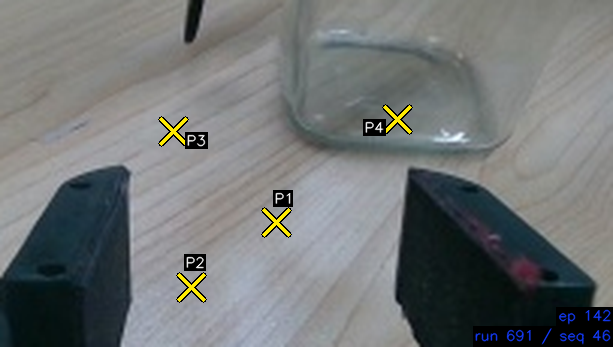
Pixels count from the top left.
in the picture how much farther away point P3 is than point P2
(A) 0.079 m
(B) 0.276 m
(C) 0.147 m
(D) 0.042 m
(D) 0.042 m
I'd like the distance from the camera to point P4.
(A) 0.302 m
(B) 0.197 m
(B) 0.197 m
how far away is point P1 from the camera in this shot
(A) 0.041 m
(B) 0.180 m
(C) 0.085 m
(B) 0.180 m
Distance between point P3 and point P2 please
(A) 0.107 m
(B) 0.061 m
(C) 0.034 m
(B) 0.061 m
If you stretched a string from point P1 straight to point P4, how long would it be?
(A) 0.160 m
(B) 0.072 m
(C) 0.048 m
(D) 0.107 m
(C) 0.048 m
